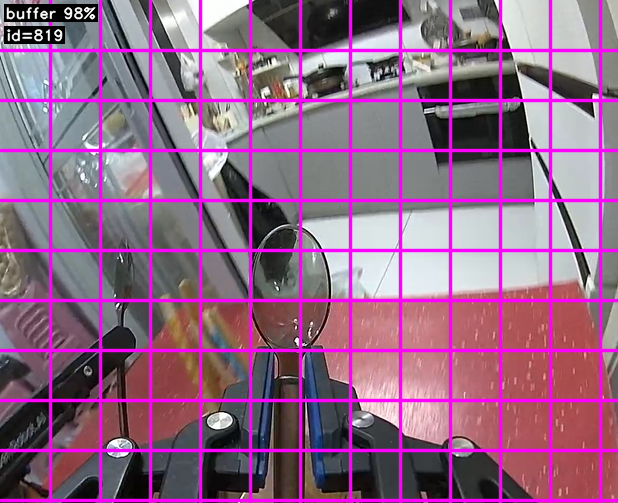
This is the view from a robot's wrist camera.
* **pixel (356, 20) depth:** 1.79 m
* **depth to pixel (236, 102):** 2.22 m
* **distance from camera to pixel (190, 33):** 1.95 m
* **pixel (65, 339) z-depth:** 1.14 m
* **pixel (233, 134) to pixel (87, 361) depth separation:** 1.90 m
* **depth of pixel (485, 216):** 1.61 m
